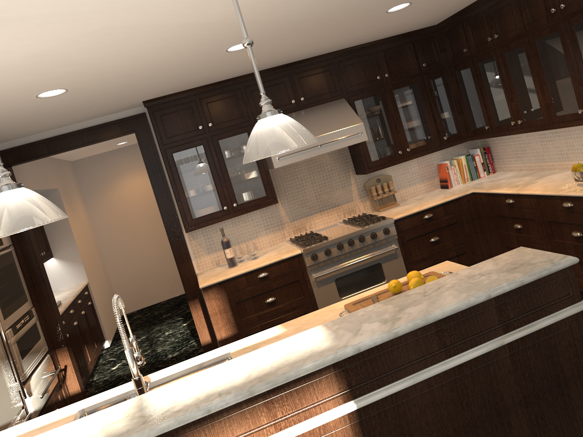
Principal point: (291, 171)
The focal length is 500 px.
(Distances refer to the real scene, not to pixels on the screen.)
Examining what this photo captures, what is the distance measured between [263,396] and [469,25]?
410 centimetres

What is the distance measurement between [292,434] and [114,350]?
531 cm

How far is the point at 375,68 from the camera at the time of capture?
5.03 meters

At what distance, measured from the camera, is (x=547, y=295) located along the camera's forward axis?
1.96m

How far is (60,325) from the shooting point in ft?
15.2

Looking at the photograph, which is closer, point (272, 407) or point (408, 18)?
point (272, 407)

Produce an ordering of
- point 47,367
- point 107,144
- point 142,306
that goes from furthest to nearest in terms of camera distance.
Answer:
point 142,306, point 107,144, point 47,367

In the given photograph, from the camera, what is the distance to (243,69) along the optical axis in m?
4.45

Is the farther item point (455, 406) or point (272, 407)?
point (455, 406)

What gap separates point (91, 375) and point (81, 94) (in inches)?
143

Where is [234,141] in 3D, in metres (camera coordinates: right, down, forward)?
(-0.53, -0.27, 4.70)

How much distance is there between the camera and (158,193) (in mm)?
4818

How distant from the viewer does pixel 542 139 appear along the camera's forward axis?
4672 mm

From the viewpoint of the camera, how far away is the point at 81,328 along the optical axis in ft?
18.4

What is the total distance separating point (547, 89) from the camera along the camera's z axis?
4021 millimetres

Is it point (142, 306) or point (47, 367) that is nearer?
point (47, 367)

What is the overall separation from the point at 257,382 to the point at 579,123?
3315 mm

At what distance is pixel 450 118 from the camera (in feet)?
17.1

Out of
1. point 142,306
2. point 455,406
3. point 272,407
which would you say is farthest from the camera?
point 142,306

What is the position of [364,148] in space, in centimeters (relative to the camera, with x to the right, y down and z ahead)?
(73, -22, 499)

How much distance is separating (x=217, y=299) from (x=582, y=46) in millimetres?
3451

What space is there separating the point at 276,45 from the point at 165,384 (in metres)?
2.47

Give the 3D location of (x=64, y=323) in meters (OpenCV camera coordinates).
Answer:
(-2.24, 1.50, 4.95)
